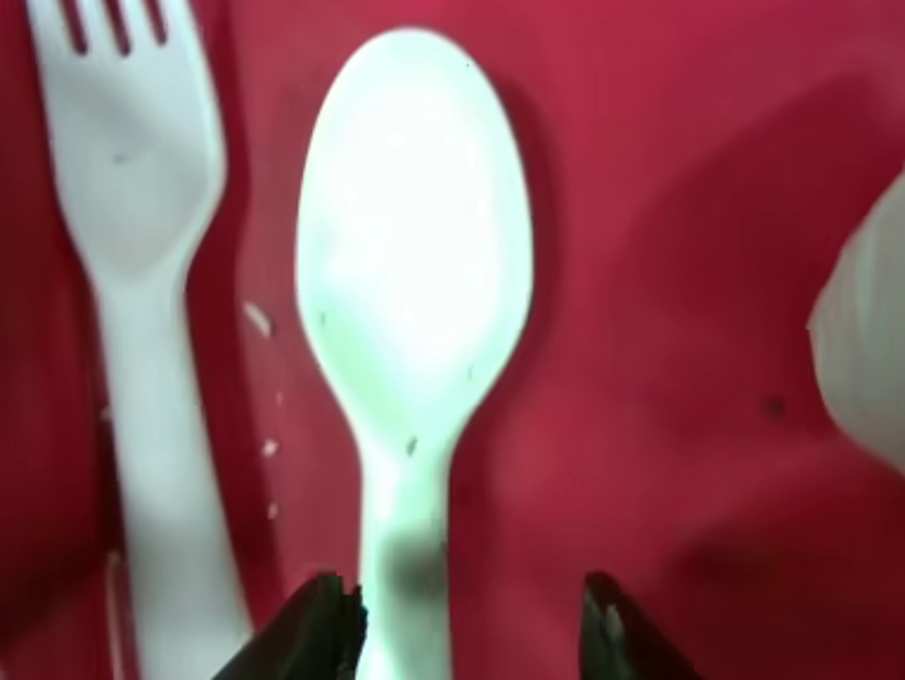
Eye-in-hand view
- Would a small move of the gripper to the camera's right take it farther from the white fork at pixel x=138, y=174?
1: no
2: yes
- 2: yes
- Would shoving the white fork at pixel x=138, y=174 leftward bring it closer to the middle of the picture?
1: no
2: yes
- 1: no
